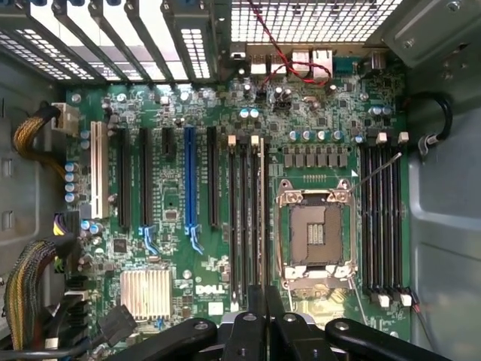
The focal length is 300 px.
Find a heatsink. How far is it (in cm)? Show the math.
Pixel: (146, 292)
Edges: (146, 268), (146, 319)
Apparent size = 319 - 268 = 51 px
Real size ≈ 4.6 cm
Depth = focal length × real size / apparent size = 300 × 4.6 / 51 = 27.1 cm
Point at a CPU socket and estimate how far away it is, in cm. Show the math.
Pixel: (316, 234)
Edges: (314, 189), (317, 283)
Apparent size = √((317 - 314)² + (283 - 189)²) = 94 px
Real size ≈ 8.6 cm
Depth = focal length × real size / apparent size = 300 × 8.6 / 94 = 27.4 cm
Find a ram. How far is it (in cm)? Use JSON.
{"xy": [260, 219], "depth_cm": 27.6}
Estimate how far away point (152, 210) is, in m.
0.275
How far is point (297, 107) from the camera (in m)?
0.280
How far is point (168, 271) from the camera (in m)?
0.269
